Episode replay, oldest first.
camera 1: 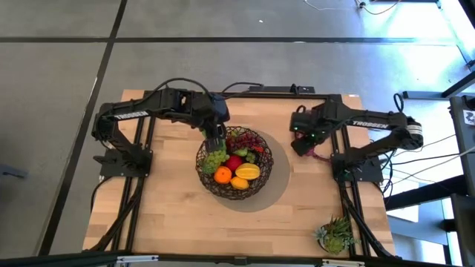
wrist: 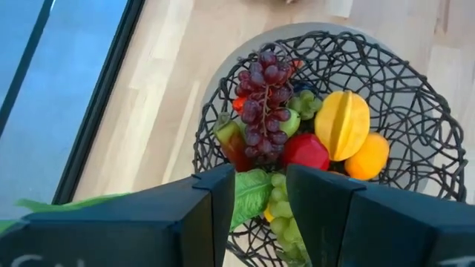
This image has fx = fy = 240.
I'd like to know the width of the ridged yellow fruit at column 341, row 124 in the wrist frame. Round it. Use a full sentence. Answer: Side to side, the width of the ridged yellow fruit at column 341, row 124 in the wrist frame is about 3 inches.
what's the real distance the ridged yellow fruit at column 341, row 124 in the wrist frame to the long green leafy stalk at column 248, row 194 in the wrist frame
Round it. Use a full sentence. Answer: As the crow flies, the ridged yellow fruit at column 341, row 124 in the wrist frame to the long green leafy stalk at column 248, row 194 in the wrist frame is 6 inches.
